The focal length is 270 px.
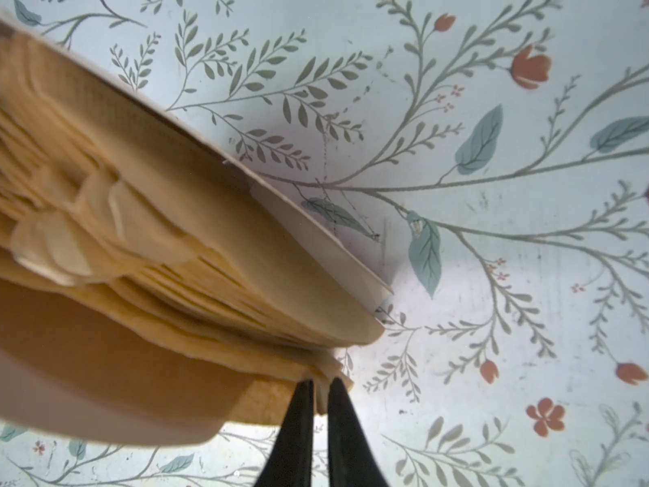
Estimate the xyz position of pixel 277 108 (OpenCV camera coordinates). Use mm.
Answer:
(-25, -67, 143)

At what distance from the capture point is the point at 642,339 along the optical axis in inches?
4.82

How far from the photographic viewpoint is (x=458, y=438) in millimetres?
142

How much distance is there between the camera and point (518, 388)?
13.4cm

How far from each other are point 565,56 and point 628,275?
0.093 metres

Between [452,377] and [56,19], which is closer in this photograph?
[452,377]

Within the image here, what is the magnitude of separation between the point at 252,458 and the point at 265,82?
0.202 m

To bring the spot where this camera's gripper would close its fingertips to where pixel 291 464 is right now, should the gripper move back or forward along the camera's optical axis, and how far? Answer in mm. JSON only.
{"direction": "back", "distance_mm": 34}

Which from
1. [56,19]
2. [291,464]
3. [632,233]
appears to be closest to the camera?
[291,464]

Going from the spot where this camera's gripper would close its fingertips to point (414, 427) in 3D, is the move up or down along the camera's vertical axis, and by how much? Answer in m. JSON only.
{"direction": "down", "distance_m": 0.041}

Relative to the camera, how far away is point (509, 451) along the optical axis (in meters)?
0.137

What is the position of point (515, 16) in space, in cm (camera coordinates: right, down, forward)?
(8.4, -9.4, 11.9)

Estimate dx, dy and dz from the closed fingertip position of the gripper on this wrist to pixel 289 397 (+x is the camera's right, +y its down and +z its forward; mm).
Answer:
(-10, 2, 2)

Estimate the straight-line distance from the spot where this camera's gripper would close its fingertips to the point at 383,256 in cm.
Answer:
6.9

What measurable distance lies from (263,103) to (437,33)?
0.089 m

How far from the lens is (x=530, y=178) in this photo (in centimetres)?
12.5

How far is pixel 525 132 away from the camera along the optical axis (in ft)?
0.404

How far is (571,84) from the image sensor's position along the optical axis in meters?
0.118

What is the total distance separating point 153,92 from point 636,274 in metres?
0.256

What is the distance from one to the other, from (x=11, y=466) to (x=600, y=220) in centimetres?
40.5

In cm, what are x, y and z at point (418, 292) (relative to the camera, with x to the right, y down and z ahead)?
(4.7, 2.3, 13.9)

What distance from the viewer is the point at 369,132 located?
136mm

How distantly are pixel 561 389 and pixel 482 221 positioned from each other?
82mm

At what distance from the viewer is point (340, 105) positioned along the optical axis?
0.137 metres

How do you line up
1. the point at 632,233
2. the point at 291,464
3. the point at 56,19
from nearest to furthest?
the point at 291,464, the point at 632,233, the point at 56,19

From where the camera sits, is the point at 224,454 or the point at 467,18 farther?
the point at 224,454

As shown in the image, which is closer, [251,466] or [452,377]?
[452,377]
